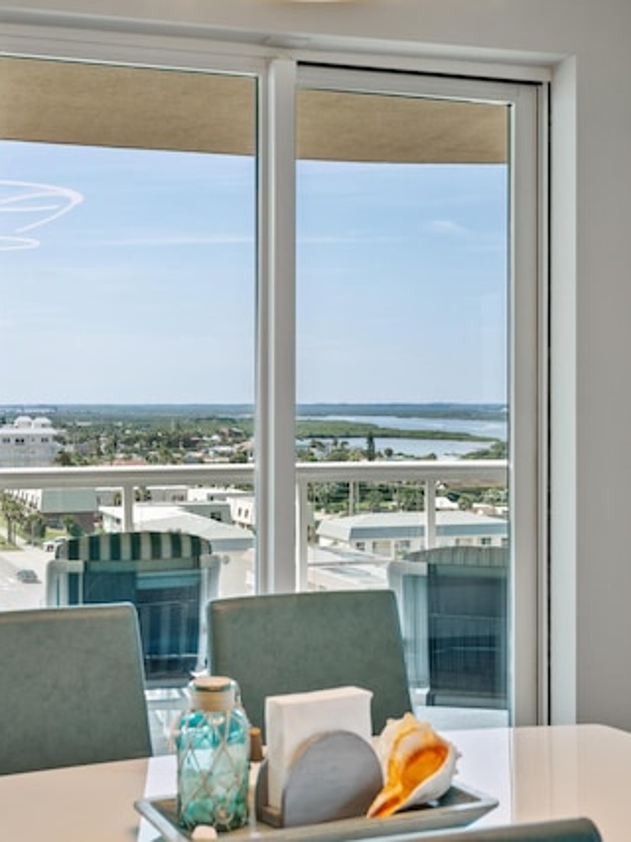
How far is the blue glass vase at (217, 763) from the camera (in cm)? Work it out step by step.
Edges: (212, 676), (212, 828)
True span ≈ 20.8 cm
Span in pixels = 828 - 676 = 152 px
Focal length ≈ 1240 px
Depth = focal length · true span / span in pixels = 1240 · 20.8 / 152 = 169.7 cm
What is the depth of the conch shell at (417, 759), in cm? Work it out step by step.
Edges: (409, 713), (409, 809)
True span ≈ 13.8 cm
Span in pixels = 809 - 713 = 96 px
Depth = focal length · true span / span in pixels = 1240 · 13.8 / 96 = 178.2 cm
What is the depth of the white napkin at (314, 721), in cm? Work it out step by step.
Edges: (279, 695), (279, 808)
True span ≈ 15.8 cm
Span in pixels = 808 - 695 = 113 px
Depth = focal length · true span / span in pixels = 1240 · 15.8 / 113 = 173.4 cm
